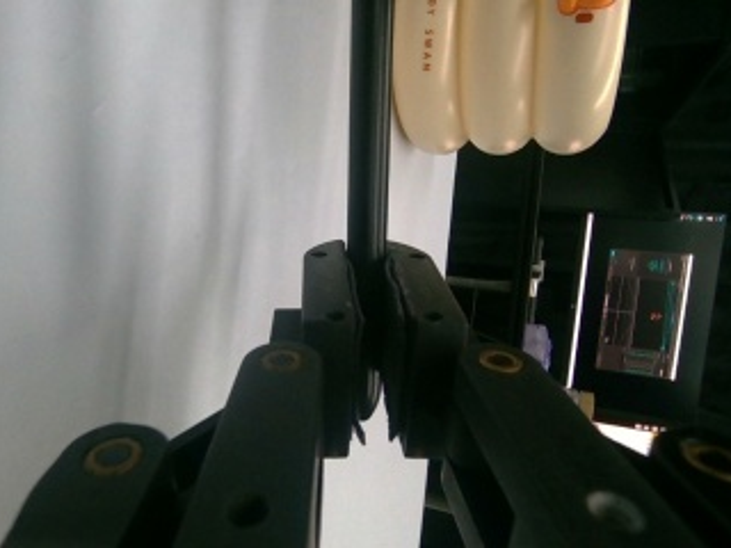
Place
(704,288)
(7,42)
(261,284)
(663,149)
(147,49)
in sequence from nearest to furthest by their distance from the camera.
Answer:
(7,42), (147,49), (261,284), (704,288), (663,149)

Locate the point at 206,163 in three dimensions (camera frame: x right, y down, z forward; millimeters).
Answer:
(-38, -26, 116)

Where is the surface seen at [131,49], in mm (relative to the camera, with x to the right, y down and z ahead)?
(-45, -43, 91)

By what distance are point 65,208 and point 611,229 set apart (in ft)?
5.70

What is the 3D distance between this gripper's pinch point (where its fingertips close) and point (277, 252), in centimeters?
5.0

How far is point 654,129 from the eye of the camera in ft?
5.64

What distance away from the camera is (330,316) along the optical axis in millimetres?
80

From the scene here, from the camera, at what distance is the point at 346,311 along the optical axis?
0.266 ft

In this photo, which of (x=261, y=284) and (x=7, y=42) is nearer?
(x=7, y=42)

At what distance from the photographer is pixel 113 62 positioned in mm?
87

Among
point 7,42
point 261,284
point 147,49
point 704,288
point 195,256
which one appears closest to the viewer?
point 7,42

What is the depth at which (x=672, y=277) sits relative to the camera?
61.94 inches

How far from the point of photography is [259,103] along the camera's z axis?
13.4 centimetres

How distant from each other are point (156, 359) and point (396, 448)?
0.25 metres

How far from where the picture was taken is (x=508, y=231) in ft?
5.44

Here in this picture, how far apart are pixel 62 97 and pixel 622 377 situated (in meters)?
1.77

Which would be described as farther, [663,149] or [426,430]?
[663,149]

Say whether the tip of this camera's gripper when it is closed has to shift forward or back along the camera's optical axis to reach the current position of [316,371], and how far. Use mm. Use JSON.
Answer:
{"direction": "back", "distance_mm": 44}

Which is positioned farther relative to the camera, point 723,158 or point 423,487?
point 723,158

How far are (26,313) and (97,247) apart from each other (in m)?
0.02

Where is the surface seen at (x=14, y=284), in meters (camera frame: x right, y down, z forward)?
(-0.056, 0.002, 0.074)

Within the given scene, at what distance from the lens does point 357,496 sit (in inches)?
10.23

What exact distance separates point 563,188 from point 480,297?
430 mm

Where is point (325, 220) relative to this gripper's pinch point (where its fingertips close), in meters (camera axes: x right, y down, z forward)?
(-0.015, -0.027, 0.074)

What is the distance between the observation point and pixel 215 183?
0.395ft

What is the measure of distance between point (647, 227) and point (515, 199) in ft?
1.30

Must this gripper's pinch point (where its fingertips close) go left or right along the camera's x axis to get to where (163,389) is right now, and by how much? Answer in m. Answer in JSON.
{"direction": "left", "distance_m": 0.045}
